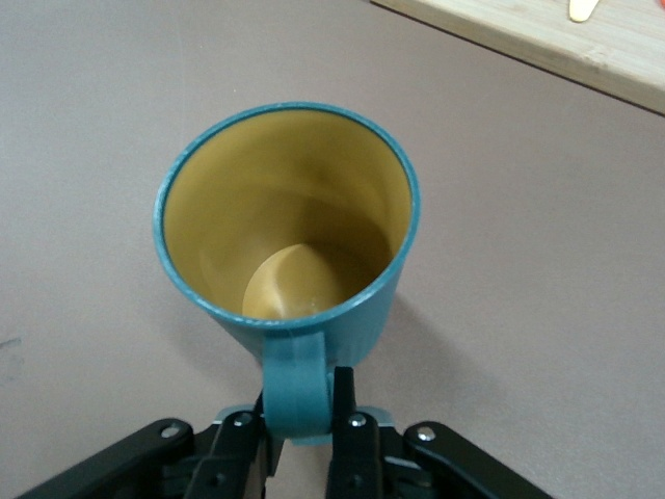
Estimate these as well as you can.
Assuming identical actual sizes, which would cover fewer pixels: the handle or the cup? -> the cup
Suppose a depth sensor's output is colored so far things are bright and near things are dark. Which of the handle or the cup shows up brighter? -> the cup
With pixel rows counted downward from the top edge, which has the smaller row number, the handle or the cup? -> the cup
